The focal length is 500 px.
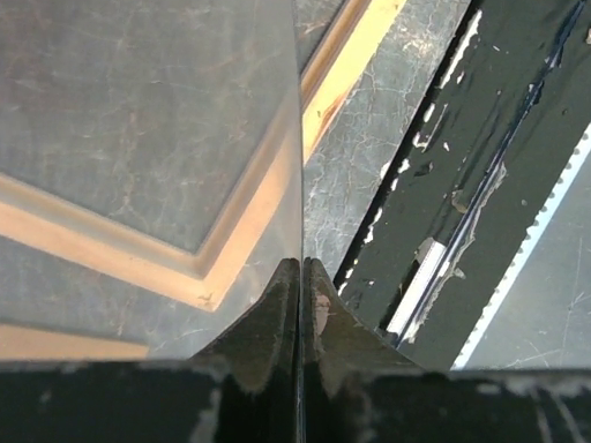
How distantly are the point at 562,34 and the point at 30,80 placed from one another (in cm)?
28.9

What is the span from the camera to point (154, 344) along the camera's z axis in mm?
294

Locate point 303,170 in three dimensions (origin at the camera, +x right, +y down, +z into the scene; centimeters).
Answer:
(0.4, -2.9, 27.6)

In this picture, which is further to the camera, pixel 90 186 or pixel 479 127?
pixel 479 127

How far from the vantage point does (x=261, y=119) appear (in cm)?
26.0

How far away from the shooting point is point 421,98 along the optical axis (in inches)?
11.06

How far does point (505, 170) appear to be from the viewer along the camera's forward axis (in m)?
0.313

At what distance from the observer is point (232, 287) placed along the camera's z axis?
0.289m

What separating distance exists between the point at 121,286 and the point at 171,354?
5.4cm

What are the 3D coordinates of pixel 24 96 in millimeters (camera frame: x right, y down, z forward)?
(-123, -57, 226)

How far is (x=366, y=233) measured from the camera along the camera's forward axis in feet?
1.004

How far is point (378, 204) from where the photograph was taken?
0.302m

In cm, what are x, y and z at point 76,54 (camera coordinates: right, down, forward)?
(-9.9, -7.6, 22.5)

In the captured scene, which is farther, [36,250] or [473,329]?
[473,329]

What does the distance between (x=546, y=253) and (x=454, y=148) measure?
0.390ft

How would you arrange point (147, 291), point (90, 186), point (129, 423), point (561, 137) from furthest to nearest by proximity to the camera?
point (561, 137)
point (147, 291)
point (90, 186)
point (129, 423)

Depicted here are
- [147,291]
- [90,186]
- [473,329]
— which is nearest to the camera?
[90,186]

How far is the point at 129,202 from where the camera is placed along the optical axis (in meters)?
0.258

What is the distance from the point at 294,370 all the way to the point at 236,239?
184 mm

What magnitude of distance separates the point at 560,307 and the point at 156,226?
304 millimetres

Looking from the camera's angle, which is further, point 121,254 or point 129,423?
point 121,254

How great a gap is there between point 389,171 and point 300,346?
8.80 inches

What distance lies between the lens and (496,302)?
35.6 cm
